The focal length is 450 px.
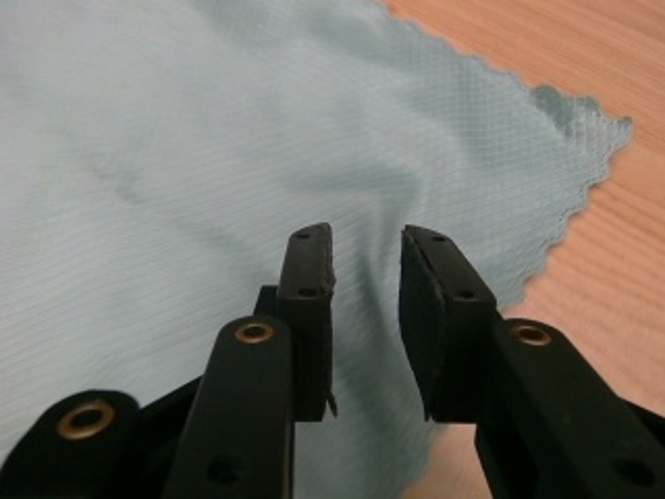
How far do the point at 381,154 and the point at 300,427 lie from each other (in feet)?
0.273

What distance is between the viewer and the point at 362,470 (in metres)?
0.106

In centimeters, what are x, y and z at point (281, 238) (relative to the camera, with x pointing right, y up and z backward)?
(-1.4, 0.3, -12.8)

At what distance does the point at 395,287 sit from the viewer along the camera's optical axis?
0.409 feet

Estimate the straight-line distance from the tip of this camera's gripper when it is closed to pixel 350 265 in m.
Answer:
0.015

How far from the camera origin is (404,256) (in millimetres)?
98

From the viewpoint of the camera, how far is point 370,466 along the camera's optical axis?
0.106 metres

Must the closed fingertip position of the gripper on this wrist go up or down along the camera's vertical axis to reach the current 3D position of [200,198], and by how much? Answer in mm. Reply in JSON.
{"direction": "up", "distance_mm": 21}

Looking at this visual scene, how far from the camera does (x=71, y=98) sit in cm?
14.3

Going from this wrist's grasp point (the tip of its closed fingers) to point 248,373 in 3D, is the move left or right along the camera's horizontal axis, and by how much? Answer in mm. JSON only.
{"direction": "left", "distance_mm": 19}

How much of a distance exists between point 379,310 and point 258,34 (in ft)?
0.353

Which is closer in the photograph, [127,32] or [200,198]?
[200,198]

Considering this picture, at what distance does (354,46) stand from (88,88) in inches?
3.56

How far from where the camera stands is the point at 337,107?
0.488 ft

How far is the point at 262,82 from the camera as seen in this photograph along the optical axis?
0.495 feet

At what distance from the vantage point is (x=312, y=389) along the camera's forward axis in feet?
0.247

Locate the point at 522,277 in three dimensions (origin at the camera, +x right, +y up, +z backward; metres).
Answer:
(0.054, -0.008, -0.128)

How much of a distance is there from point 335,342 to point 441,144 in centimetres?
7.3

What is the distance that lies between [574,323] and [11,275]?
153 millimetres

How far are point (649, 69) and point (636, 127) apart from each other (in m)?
0.030

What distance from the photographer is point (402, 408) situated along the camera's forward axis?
112mm

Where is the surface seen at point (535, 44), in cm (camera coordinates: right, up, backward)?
(7.5, 7.6, -16.7)

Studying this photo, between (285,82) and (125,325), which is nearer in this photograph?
(125,325)

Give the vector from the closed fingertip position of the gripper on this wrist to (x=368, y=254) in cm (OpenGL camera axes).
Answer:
(0.2, 0.5, -1.6)

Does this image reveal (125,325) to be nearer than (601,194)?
Yes
